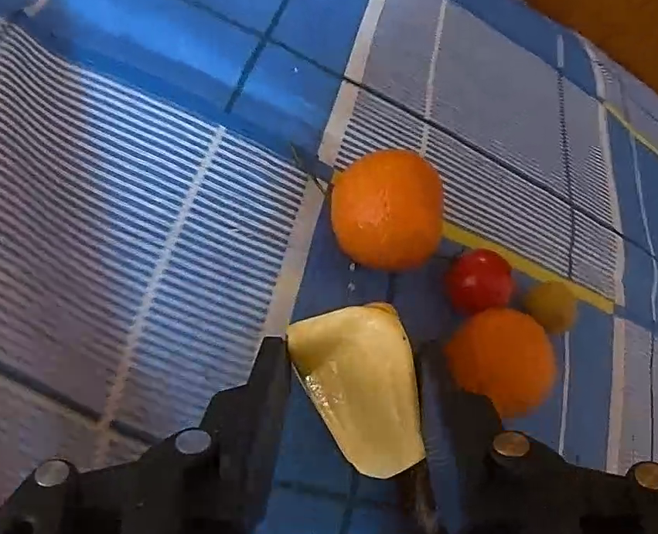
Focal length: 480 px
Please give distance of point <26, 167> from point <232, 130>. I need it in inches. Roughly 2.9 in in a straight line.
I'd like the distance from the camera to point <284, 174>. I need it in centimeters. Maybe 16.5 cm.
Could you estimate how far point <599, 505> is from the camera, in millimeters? 66 mm or so.
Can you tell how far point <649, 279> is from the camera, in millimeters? The camera is 238 mm from point <649, 279>.
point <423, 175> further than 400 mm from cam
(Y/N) N
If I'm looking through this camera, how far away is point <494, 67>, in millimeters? Depth: 238 mm.
